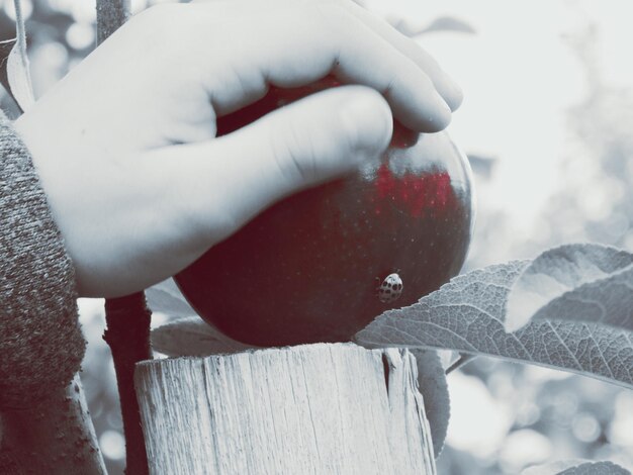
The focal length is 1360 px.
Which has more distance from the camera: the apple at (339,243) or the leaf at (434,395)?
The leaf sits farther back.
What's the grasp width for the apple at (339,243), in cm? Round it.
7 cm
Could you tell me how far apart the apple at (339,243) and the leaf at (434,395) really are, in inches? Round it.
It comes to 3 in.
